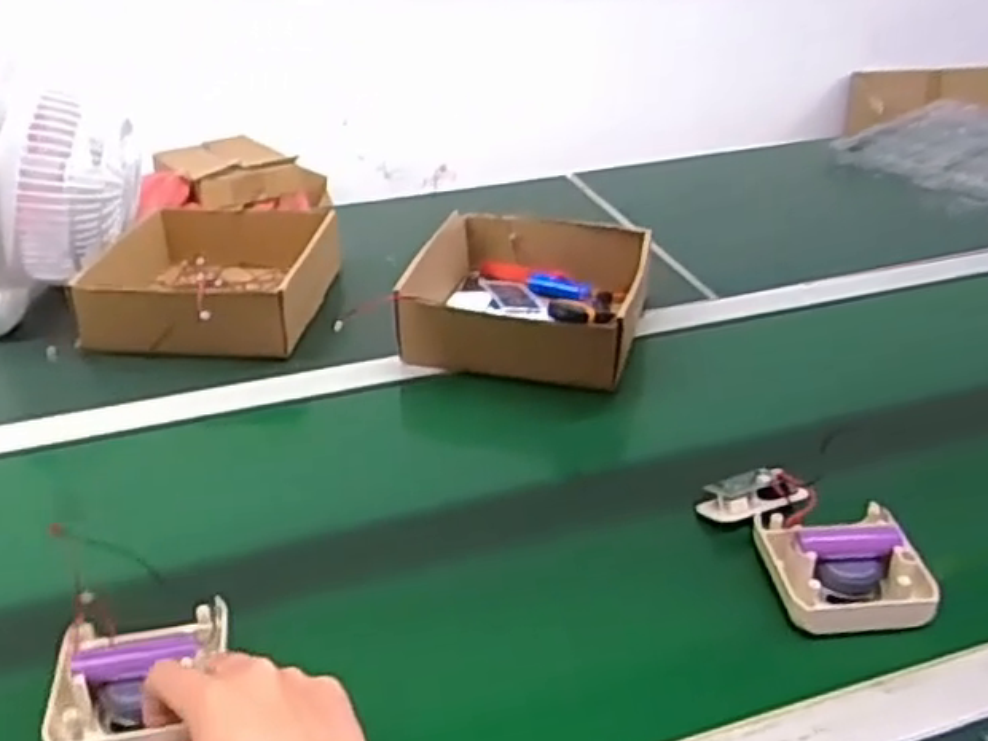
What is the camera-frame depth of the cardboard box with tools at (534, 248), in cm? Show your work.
Edges: (396, 282), (642, 312)
True size parallel to the image plane ~ 23.8 cm
Size in the image = sqrt((642 - 396)**2 + (312 - 282)**2) = 248 px
Focal length ~ 970 px
Distance = focal length * true size / size in the image = 970 * 23.8 / 248 = 93.1 cm
